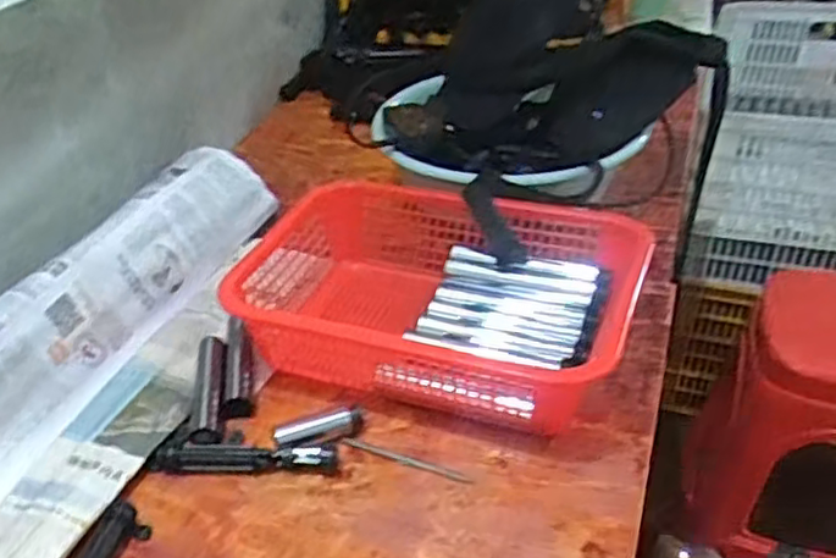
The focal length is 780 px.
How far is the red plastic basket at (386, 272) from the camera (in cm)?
72.0
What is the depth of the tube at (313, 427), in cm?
65.4
